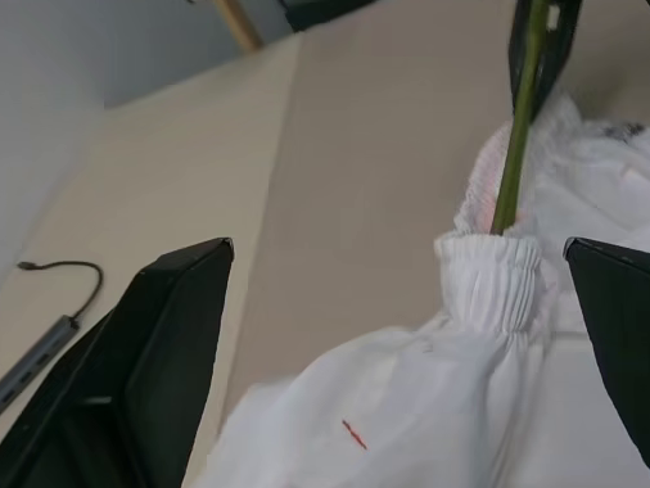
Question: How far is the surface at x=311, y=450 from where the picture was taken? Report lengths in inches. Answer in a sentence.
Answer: The z-distance from the camera to the surface at x=311, y=450 is 11.2 in.

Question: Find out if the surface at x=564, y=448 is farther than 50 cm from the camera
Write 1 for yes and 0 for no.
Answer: 0

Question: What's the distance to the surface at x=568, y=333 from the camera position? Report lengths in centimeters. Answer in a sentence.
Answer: From where the picture was taken, the surface at x=568, y=333 is about 26.7 cm away.

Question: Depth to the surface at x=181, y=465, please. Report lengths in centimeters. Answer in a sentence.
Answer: The distance between the lens and the surface at x=181, y=465 is 7.7 cm.

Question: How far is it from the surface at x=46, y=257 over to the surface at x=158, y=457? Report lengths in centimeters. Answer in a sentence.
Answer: As the crow flies, the surface at x=46, y=257 to the surface at x=158, y=457 is 59.1 cm.

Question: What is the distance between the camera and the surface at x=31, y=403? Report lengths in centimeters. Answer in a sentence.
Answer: The surface at x=31, y=403 has a depth from the camera of 6.3 cm.

